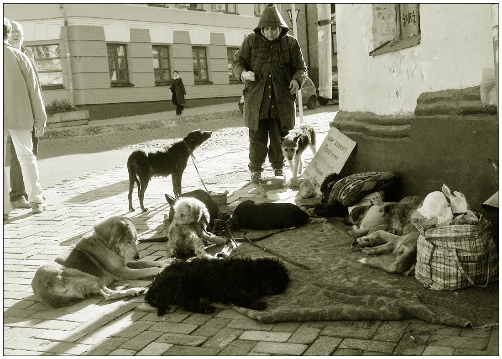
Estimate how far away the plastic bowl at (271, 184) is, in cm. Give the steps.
Endpoints: (260, 186), (285, 179)
True span ~ 37.7 cm
Span in pixels = sqrt((285 - 260)**2 + (186 - 179)**2) = 26 px
Focal length ~ 510 px
Depth = focal length * true span / span in pixels = 510 * 37.7 / 26 = 739.5 cm
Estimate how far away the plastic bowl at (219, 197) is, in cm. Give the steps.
Endpoints: (207, 192), (228, 192)
True span ~ 28.0 cm
Span in pixels = 228 - 207 = 21 px
Depth = focal length * true span / span in pixels = 510 * 28.0 / 21 = 680.0 cm
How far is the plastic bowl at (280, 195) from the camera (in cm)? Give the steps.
Endpoints: (266, 195), (292, 190)
True span ~ 35.6 cm
Span in pixels = sqrt((292 - 266)**2 + (195 - 190)**2) = 26 px
Depth = focal length * true span / span in pixels = 510 * 35.6 / 26 = 698.3 cm
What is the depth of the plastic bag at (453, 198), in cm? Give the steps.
Endpoints: (444, 184), (459, 214)
True span ~ 24.1 cm
Span in pixels = sqrt((459 - 444)**2 + (214 - 184)**2) = 34 px
Depth = focal length * true span / span in pixels = 510 * 24.1 / 34 = 361.5 cm
